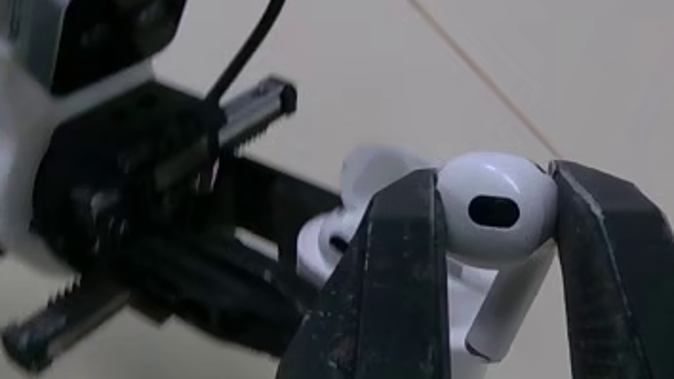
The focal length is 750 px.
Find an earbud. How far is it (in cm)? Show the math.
Position in the image: (499, 199)
Endpoints: (496, 153), (496, 267)
Size in pixels = 267 - 153 = 114 px
True size ~ 1.5 cm
Distance = focal length * true size / size in pixels = 750 * 1.5 / 114 = 9.9 cm
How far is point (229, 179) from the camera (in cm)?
21.6
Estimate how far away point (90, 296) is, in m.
0.174
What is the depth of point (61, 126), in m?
0.193
